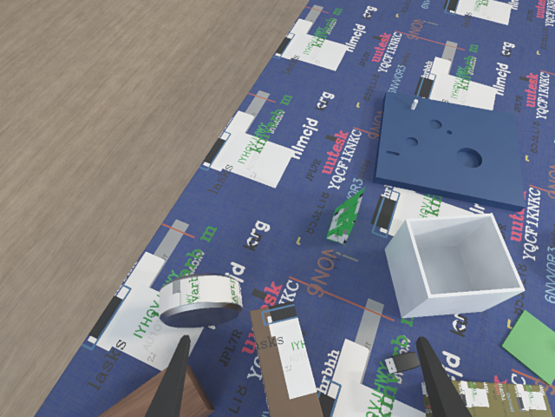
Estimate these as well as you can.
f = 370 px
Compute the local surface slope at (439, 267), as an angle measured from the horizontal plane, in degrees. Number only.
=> 0
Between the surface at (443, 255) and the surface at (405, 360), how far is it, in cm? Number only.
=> 14.3
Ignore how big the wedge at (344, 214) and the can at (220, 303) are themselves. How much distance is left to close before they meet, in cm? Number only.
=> 13.5
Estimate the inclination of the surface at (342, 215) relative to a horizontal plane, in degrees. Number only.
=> 70
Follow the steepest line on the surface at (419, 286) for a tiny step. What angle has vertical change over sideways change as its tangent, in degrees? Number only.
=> 90
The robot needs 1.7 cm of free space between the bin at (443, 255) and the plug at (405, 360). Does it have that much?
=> yes
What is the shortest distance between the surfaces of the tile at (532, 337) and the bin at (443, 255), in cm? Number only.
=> 3.4
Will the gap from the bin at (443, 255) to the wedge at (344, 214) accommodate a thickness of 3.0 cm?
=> yes
